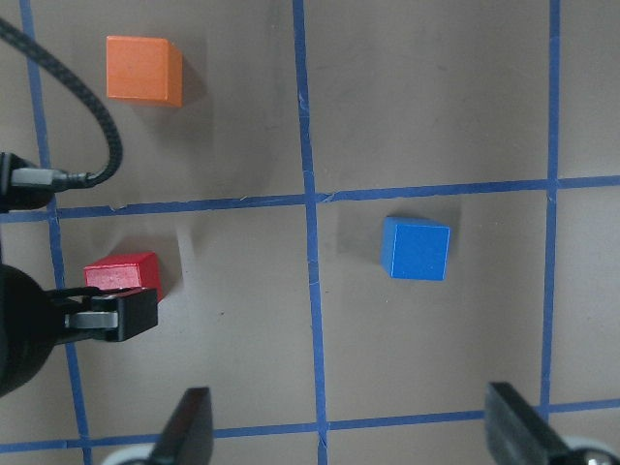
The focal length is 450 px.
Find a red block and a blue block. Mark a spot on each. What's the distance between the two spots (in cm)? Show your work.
Red block: pixel (134, 270), depth ≈ 38.4 cm
Blue block: pixel (414, 251), depth ≈ 39.0 cm
Offset across the image ≈ 24.2 cm
Depth offset = 39.0 - 38.4 = 0.6 cm
Total distance = √(offset across the image² + depth offset²) = √(24.2² + 0.6²) = 24.2 cm
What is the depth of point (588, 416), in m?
0.478
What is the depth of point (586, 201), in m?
0.441
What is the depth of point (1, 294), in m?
0.212
